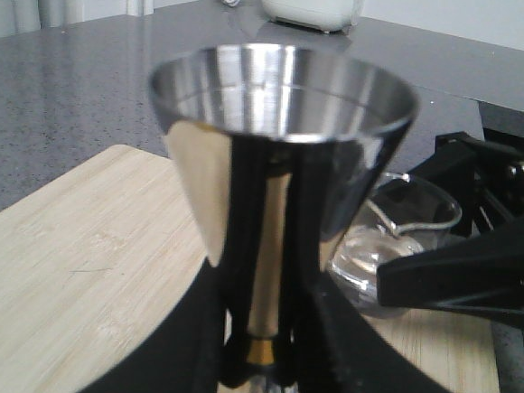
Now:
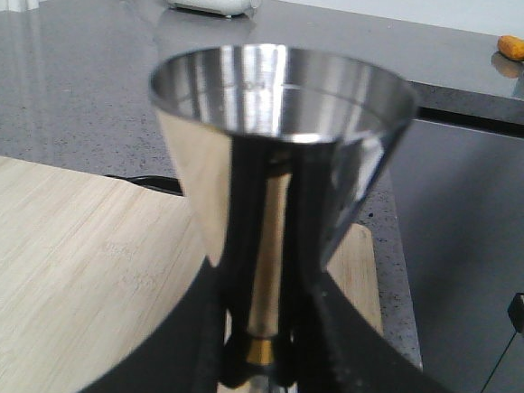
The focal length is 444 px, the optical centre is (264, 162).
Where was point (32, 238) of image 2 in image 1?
[153, 222]
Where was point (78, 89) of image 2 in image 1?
hidden
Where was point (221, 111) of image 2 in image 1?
moved
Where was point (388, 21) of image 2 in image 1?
[492, 47]
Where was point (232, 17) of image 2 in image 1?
[330, 33]
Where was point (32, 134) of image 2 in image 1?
[147, 128]
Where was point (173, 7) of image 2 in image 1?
[274, 20]
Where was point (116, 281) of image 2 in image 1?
hidden
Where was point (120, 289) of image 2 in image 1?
hidden
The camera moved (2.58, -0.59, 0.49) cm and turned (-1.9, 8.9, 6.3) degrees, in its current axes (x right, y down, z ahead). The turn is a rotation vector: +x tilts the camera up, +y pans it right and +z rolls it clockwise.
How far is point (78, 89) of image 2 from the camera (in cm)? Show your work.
Same point in image 1: hidden, so can't triangulate
Depth by eye ~ 50.4 cm
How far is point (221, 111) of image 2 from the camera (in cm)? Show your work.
Same point in image 1: it moved, so can't triangulate
Depth by eye ~ 10.9 cm
